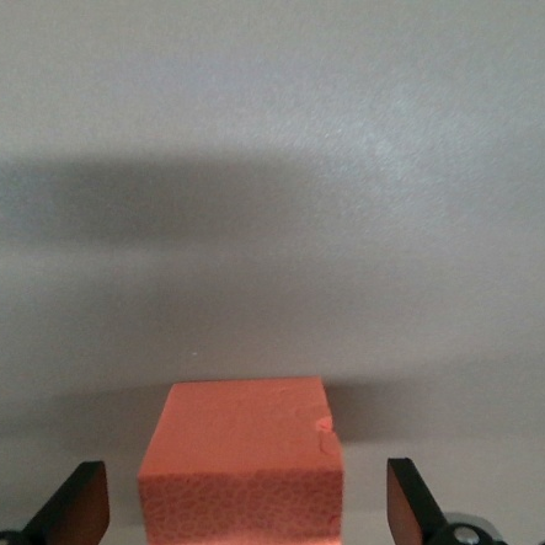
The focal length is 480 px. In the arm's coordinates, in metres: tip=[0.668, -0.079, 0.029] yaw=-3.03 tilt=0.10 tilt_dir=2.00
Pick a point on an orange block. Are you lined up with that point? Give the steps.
Orange block: pixel (241, 473)
Going straight down, the gripper lands at: (248, 470)
Offset right in the image ≈ -0.001 m
Offset up in the image ≈ 0.018 m
Image right, in the arm's axes = (cos(yaw), sin(yaw)) = (cos(-3.03), sin(-3.03)) = (-0.994, -0.111)
Image up, in the arm's axes = (-sin(yaw), cos(yaw)) = (0.111, -0.994)
Move = offset right × image right + offset up × image up = -0.001 × (-0.994, -0.111) + 0.018 × (0.111, -0.994) = (0.003, -0.018) m
Target = tip + move = (0.668, -0.079) + (0.003, -0.018) = (0.671, -0.097) m
Length of the move = √(0.003² + (-0.018)²) = 0.018 m
Lined up (within 0.02 m)? 0.018 < 0.02, so yes
